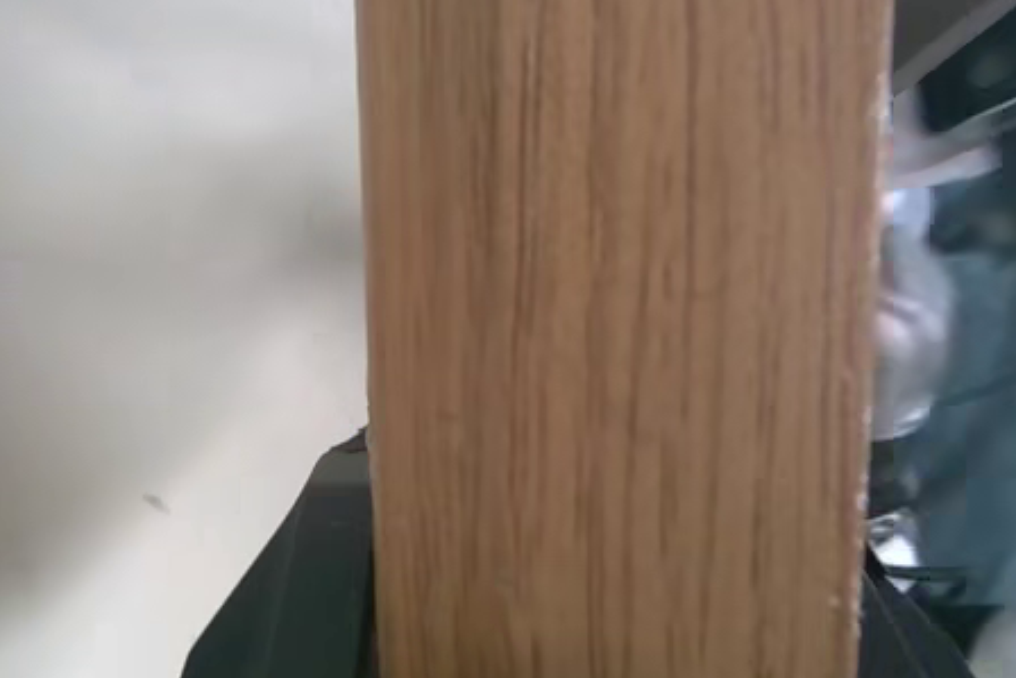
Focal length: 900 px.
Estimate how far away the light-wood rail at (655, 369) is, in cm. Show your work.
Actual size ≈ 3.4 cm
Opposite edges: (370, 369), (869, 369)
Apparent size = 869 - 370 = 499 px
Distance from the camera = focal length * actual size / apparent size = 900 * 3.4 / 499 = 6.1 cm
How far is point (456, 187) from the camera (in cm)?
5.9
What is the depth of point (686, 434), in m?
0.058
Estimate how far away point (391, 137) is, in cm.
6.1
